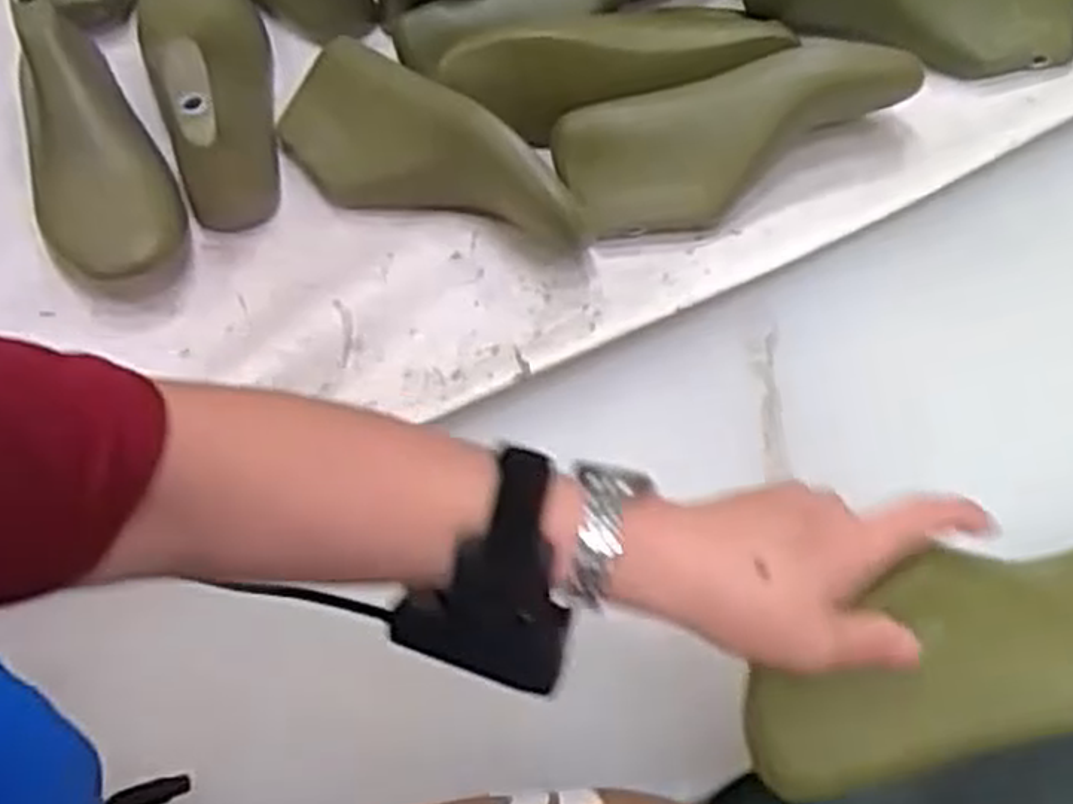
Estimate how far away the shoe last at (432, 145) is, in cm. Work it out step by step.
Edge pixels: (293, 93), (587, 244)
Actual size ~ 19.5 cm
Size in the image = sqrt((587 - 293)**2 + (244 - 93)**2) = 331 px
Focal length ~ 1120 px
Depth = focal length * actual size / size in the image = 1120 * 19.5 / 331 = 66.0 cm
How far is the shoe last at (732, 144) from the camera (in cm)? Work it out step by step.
Edge pixels: (558, 177), (924, 67)
Actual size ~ 23.3 cm
Size in the image = sqrt((924 - 558)**2 + (177 - 67)**2) = 382 px
Depth = focal length * actual size / size in the image = 1120 * 23.3 / 382 = 68.3 cm
